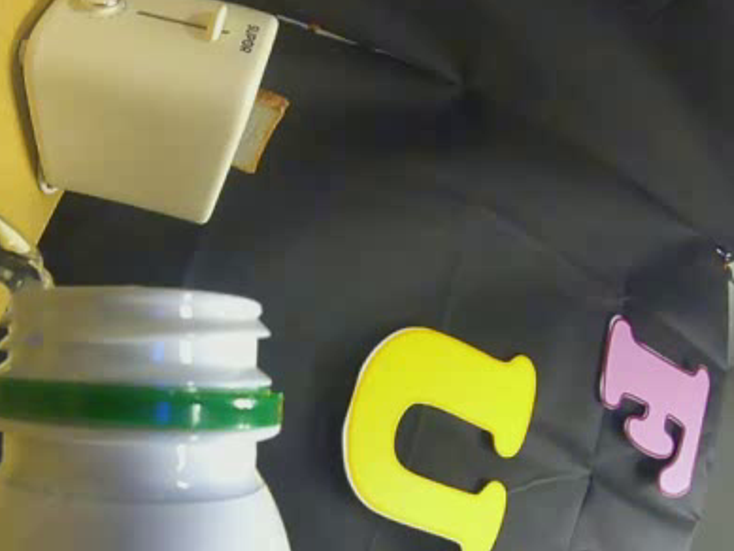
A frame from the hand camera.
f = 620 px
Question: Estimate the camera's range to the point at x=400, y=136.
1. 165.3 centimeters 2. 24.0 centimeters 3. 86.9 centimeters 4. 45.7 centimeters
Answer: 3.

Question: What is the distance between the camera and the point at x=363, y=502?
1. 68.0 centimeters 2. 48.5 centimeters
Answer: 1.

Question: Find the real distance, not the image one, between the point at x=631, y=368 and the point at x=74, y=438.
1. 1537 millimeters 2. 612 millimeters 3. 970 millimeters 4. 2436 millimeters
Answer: 3.

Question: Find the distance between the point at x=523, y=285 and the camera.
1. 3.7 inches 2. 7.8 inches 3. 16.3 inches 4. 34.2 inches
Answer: 4.

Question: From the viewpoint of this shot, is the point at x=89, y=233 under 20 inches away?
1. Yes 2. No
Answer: 2.

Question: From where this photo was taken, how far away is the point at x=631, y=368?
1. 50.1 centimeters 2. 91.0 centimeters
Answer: 2.

